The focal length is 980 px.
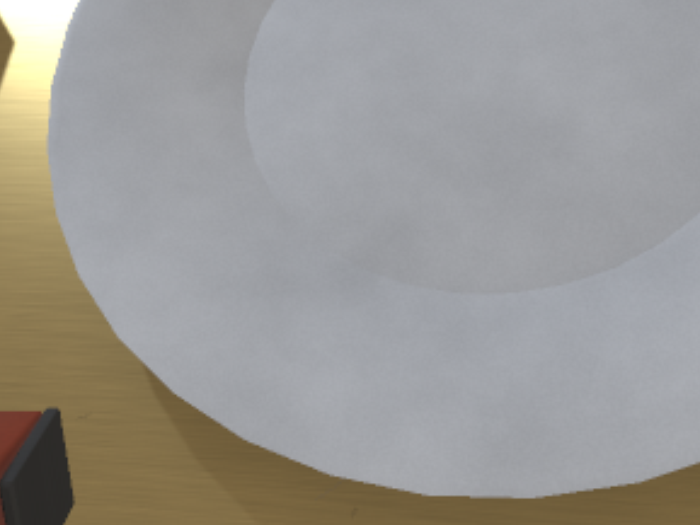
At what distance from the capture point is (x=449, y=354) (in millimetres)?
230

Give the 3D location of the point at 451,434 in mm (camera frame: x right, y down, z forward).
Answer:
(22, 38, 216)

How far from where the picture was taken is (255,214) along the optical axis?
263 mm

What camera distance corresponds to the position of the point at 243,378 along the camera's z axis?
0.760 feet

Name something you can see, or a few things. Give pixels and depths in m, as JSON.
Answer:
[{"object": "plate", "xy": [534, 107], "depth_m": 0.262}]

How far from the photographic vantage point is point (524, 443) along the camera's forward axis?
21.1cm

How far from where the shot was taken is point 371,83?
277mm

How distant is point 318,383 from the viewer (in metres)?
0.229

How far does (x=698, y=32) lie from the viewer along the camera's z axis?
0.861ft

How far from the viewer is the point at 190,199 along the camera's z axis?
0.264 metres
